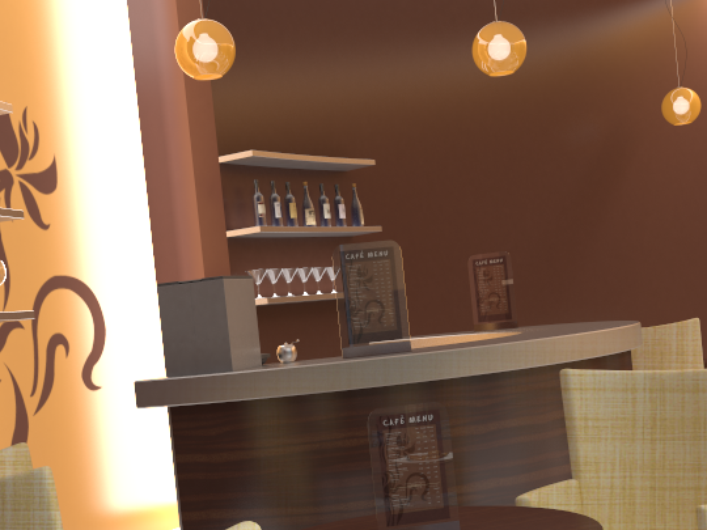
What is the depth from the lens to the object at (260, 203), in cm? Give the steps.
Opposite edges: (256, 180), (260, 227)
Actual span across the view ≈ 28.4 cm
Span in pixels = √((260 - 256)² + (227 - 180)²) = 47 px
Focal length ≈ 1160 px
Depth = focal length × actual span / span in pixels = 1160 × 28.4 / 47 = 700.9 cm
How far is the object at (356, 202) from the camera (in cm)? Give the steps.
Opposite edges: (353, 184), (358, 226)
Actual span across the view ≈ 28.3 cm
Span in pixels = √((358 - 353)² + (226 - 184)²) = 42 px
Depth = focal length × actual span / span in pixels = 1160 × 28.3 / 42 = 781.6 cm
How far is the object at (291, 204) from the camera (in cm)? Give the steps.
Opposite edges: (287, 182), (291, 226)
Actual span across the view ≈ 27.9 cm
Span in pixels = √((291 - 287)² + (226 - 182)²) = 44 px
Depth = focal length × actual span / span in pixels = 1160 × 27.9 / 44 = 735.5 cm
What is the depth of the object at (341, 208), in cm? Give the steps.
Opposite edges: (339, 185), (340, 226)
Actual span across the view ≈ 27.6 cm
Span in pixels = √((340 - 339)² + (226 - 185)²) = 41 px
Depth = focal length × actual span / span in pixels = 1160 × 27.6 / 41 = 780.9 cm
